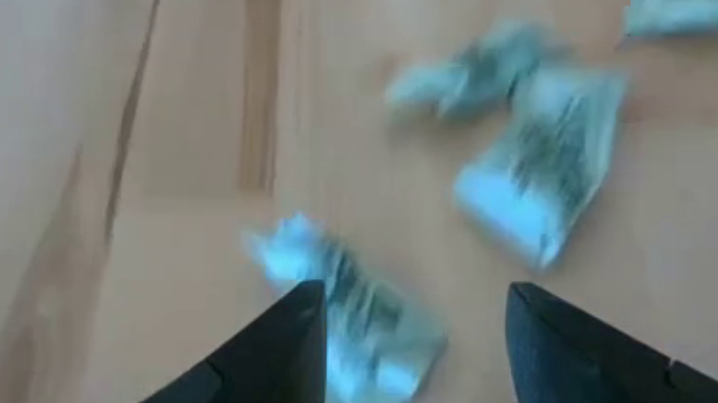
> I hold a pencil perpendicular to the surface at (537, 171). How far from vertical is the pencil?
Approximately 11 deg
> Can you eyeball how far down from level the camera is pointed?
Approximately 56 deg
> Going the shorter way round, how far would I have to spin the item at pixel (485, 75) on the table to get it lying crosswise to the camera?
Approximately 34 deg
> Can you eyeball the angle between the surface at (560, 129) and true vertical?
Approximately 77 deg
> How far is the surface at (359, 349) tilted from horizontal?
Approximately 12 deg
